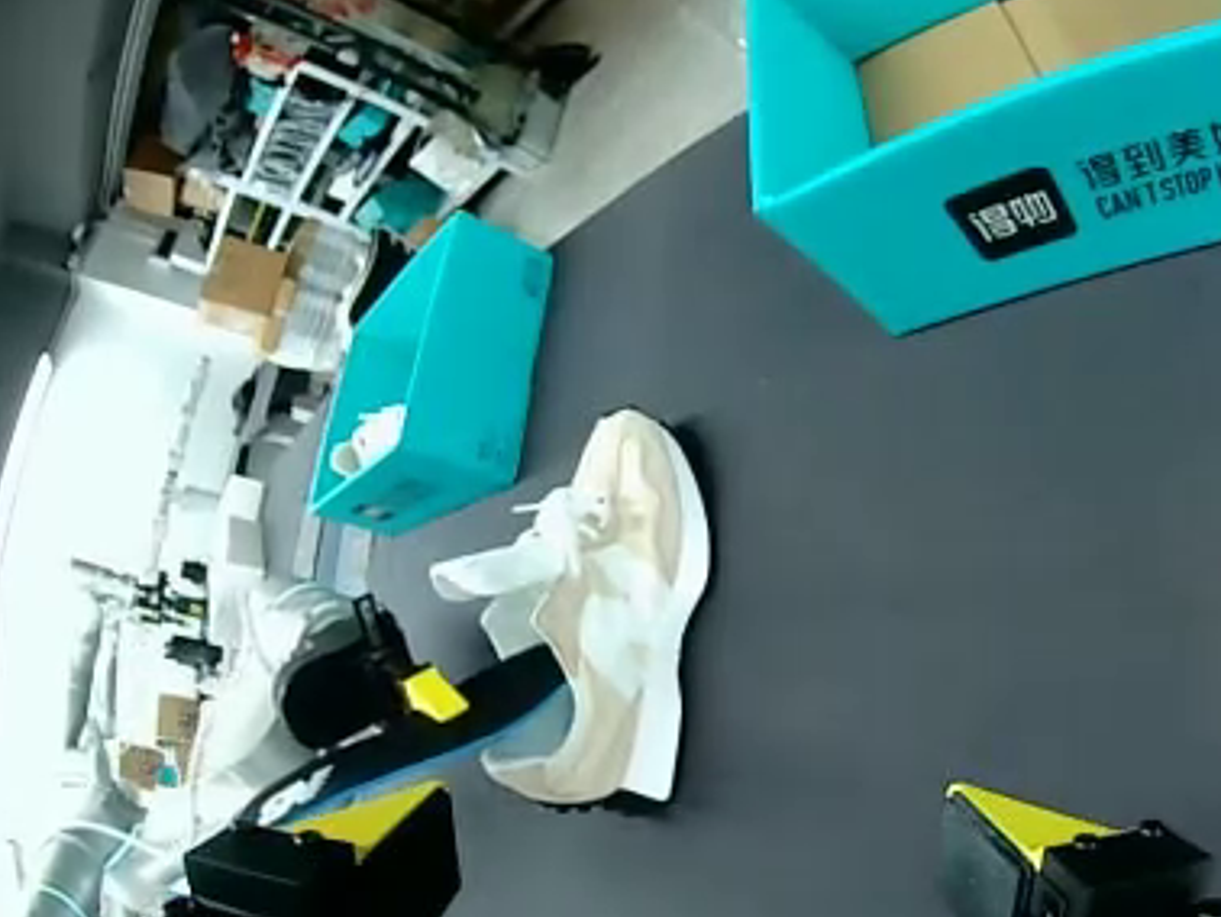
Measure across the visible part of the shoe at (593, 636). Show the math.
True size ≈ 21.3 cm
Endpoints: (552, 492), (640, 796)
Size in the image = √((640 - 552)² + (796 - 492)²) = 316 px
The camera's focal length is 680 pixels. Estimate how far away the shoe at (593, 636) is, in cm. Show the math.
Depth = focal length · true size / size in the image = 680 · 21.3 / 316 = 45.8 cm
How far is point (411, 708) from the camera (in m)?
0.411
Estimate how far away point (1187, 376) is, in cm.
26.7
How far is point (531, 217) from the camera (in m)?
2.820
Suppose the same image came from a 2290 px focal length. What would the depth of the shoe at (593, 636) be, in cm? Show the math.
Depth = focal length · true size / size in the image = 2290 · 21.3 / 316 = 154.4 cm
